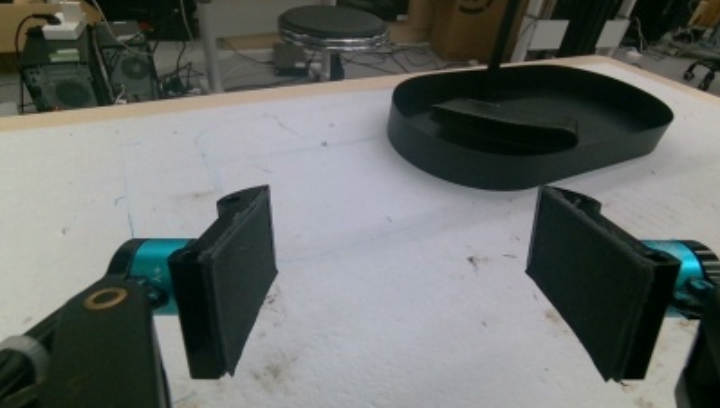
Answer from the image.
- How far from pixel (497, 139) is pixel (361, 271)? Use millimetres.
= 164
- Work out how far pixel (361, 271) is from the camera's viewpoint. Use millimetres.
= 216
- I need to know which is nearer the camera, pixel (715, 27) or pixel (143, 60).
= pixel (143, 60)
